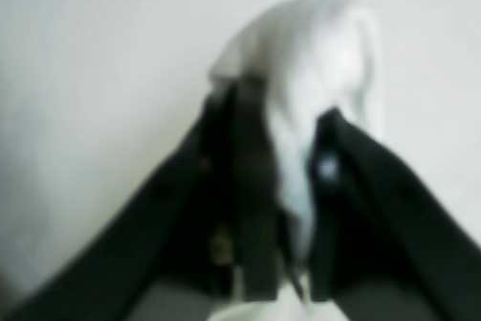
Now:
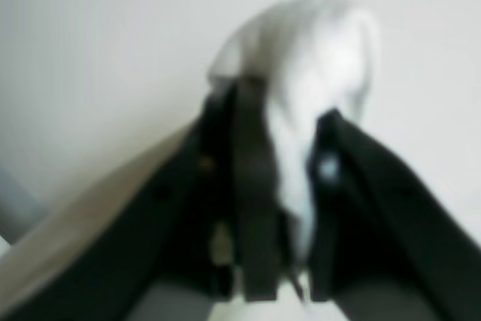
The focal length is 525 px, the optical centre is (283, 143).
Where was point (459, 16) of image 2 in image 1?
[385, 4]
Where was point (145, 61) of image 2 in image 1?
[69, 65]
